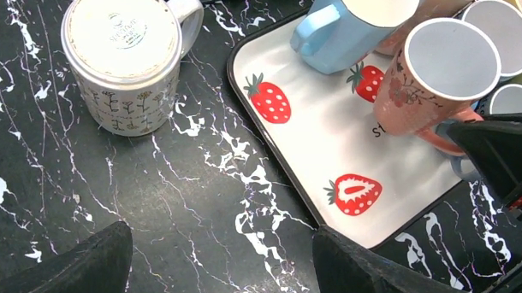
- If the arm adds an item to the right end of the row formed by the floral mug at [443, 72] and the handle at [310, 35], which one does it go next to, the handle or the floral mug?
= the floral mug
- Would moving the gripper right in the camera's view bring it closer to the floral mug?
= yes
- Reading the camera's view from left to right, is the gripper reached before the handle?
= yes
